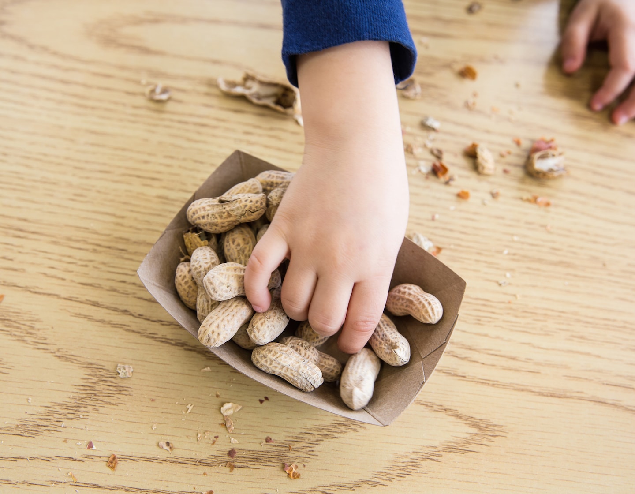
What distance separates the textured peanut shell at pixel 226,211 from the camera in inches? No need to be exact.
I'd estimate 11 in.
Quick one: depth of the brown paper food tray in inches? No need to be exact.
10 in, roughly.
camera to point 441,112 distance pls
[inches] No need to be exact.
It's 14 in away.
